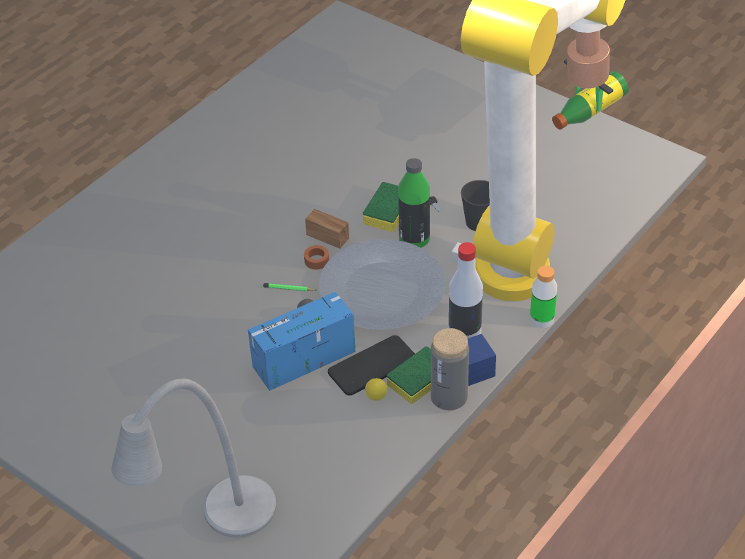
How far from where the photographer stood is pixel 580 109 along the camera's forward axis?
2.766 meters

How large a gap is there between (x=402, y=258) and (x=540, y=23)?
697 millimetres

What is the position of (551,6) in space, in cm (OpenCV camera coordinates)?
(29.3, -44.7, 232.2)

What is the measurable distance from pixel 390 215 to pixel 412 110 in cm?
37.3

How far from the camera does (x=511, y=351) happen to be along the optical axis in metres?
2.597

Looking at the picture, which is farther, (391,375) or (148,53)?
(148,53)

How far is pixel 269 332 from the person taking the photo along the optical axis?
2.506m

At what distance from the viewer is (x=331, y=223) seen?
278.4 centimetres

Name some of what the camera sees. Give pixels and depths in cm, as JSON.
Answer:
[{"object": "block", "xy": [327, 228], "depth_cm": 277.9}]

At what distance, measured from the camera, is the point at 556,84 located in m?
4.498

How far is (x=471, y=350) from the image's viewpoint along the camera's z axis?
252.4 cm

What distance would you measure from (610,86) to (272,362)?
0.879m

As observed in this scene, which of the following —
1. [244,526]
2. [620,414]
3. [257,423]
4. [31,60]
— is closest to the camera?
[244,526]

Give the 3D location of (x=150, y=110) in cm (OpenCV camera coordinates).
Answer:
(-69.6, -52.9, 446.0)

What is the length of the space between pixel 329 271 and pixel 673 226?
5.246ft

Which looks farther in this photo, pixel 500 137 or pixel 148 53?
pixel 148 53

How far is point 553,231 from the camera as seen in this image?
8.752 ft

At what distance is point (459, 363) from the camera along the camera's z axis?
241.2 centimetres
